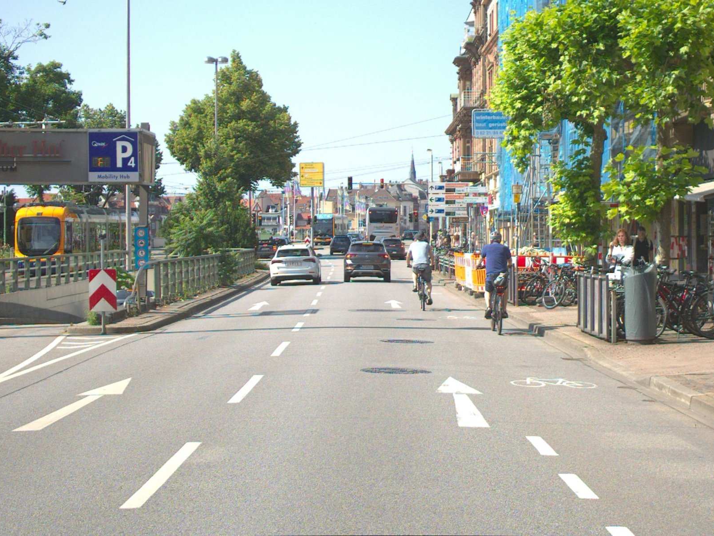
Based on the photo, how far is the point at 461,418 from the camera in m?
13.5

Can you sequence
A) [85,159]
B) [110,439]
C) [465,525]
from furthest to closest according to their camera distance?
[85,159] > [110,439] > [465,525]

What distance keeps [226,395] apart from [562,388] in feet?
12.4

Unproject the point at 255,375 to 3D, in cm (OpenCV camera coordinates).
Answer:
(-119, 125, 1790)

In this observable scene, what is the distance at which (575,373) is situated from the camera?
18856 mm

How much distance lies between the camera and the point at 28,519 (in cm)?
884

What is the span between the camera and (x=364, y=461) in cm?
1087

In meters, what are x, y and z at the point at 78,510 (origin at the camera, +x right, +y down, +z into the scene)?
(-1.63, 1.41, 9.00)

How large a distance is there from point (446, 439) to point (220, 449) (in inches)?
73.8

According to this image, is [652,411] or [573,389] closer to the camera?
[652,411]

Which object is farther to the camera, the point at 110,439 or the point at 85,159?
the point at 85,159

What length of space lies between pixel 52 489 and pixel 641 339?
13.4 m

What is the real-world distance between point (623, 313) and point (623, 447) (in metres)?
10.7

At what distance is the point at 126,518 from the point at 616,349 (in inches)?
533

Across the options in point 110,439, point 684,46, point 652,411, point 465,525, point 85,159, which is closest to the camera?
point 465,525

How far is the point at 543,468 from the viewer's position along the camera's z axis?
10682mm

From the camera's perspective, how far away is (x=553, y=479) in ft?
33.4

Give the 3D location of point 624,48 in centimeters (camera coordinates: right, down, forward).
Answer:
(442, -361, 2524)

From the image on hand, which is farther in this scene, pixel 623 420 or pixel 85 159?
pixel 85 159

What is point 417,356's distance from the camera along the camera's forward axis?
20681mm

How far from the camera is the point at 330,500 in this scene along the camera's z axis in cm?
922

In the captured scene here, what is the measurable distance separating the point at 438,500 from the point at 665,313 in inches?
510

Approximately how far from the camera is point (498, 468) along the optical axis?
1069 cm
